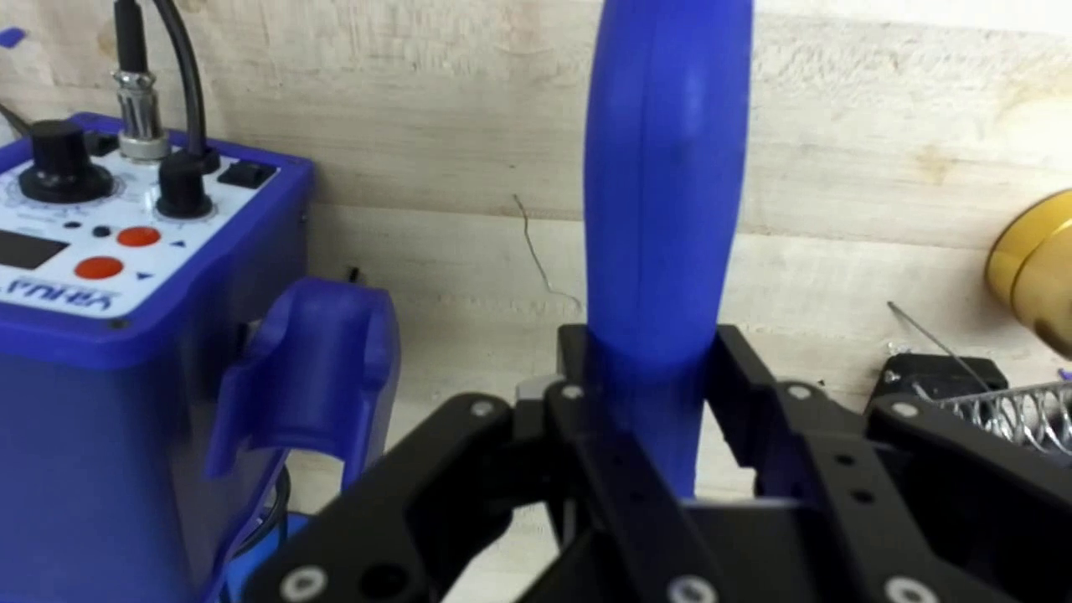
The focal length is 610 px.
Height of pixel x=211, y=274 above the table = 96 millimetres.
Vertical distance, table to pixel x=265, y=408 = 112 millimetres.
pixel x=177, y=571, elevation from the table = 137 millimetres.
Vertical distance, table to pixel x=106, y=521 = 140 millimetres.
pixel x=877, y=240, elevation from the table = 0 millimetres.
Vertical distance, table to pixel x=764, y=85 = 0 millimetres.
